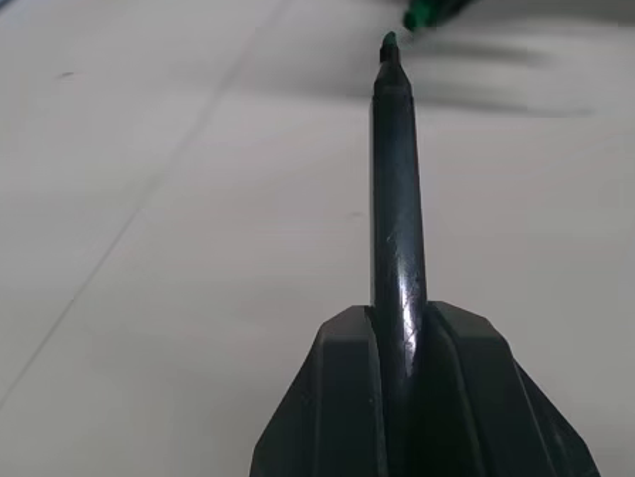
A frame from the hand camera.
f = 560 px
The direct distance between the marker at (394, 206) and the spot at pixel (353, 325) works out to 1.1 inches.
The direct distance between the spot at pixel (408, 321) and the spot at pixel (425, 388) works out to 0.5 inches.
The direct distance between the spot at pixel (408, 374) and the spot at pixel (376, 243) works out to 1.0 inches.
The direct distance between the spot at pixel (156, 168) and the spot at pixel (530, 40) works out to 7.9 inches.
Measured from the camera, the spot at pixel (156, 168) is 11.5 inches away.
In this image, the depth of the marker at (394, 206) is roughly 3.9 inches.
Seen from the camera, the spot at pixel (530, 40) lies at a depth of 11.3 inches.
The distance from the camera to the spot at pixel (408, 321) is 3.4 inches.
